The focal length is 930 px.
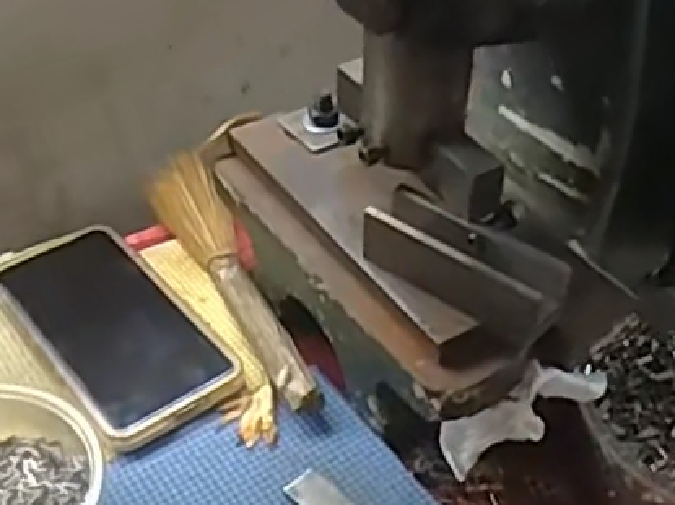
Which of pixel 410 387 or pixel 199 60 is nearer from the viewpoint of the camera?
pixel 410 387

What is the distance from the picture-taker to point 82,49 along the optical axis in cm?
68.3

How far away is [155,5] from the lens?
0.697 metres

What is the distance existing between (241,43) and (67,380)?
358 mm

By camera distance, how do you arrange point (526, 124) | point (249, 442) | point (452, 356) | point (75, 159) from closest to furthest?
point (452, 356), point (249, 442), point (526, 124), point (75, 159)

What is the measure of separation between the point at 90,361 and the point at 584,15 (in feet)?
0.976

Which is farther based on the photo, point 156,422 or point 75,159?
point 75,159

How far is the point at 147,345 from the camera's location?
19.00 inches

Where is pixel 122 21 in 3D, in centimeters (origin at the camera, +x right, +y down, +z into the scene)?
(-16.0, -17.2, 69.1)

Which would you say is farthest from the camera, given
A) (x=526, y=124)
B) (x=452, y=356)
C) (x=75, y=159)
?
(x=75, y=159)

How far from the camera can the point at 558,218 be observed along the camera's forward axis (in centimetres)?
47.9

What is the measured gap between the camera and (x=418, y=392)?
395 millimetres

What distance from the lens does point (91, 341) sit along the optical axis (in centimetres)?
48.3

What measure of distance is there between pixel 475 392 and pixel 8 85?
1.514 feet

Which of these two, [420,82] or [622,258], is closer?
[420,82]

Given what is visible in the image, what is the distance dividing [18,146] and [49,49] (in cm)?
7.8

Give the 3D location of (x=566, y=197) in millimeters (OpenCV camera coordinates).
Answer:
(119, -29, 477)

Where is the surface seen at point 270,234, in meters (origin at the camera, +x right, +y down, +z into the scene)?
(-0.034, -0.009, 0.479)

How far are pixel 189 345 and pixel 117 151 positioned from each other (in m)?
0.277

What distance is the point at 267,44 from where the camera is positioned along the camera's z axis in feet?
2.414

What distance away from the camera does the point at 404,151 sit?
420mm

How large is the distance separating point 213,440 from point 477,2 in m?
0.237

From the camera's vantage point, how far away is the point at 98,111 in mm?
701
